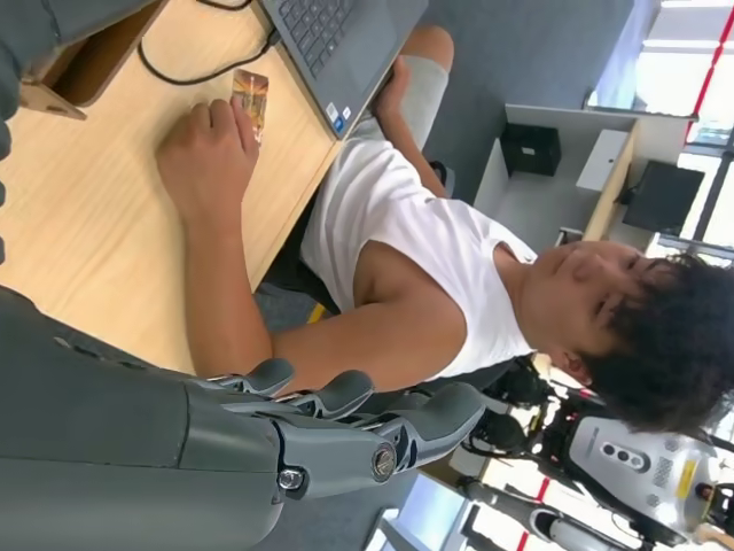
1. How far is the point at column 239, row 316 away from the point at column 396, row 238? Answer in millimetres. No need to be exact. Answer in JSON.
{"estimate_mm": 260}
2. Between the point at column 564, row 454 and the point at column 118, row 225, how far is it? Answer in millimetres. No need to be exact. Answer in JSON.
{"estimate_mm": 1581}
3. Give a pixel on the ID card, and its distance along the optical axis in millimetres. Answer in JSON.
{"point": [250, 91], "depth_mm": 543}
